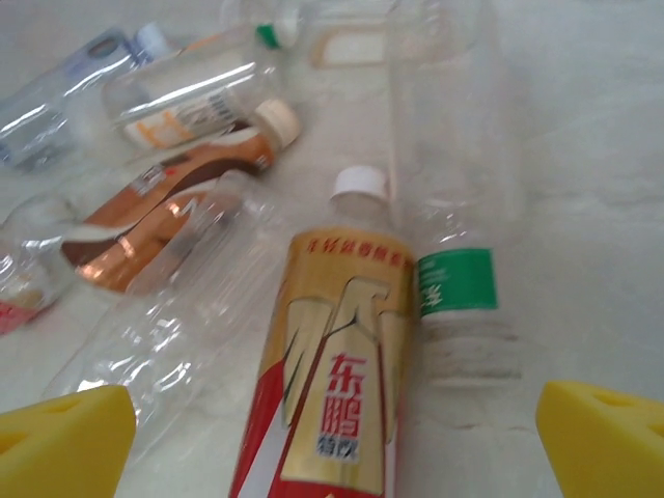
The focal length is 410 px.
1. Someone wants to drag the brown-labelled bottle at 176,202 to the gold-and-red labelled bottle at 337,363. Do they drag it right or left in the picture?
right
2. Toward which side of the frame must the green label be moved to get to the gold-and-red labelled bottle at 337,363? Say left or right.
left
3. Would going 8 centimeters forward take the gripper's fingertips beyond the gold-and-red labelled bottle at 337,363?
Yep.
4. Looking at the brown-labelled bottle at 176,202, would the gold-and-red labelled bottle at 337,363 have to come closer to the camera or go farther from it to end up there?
farther
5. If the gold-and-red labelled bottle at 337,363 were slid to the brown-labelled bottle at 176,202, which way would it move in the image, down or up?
up
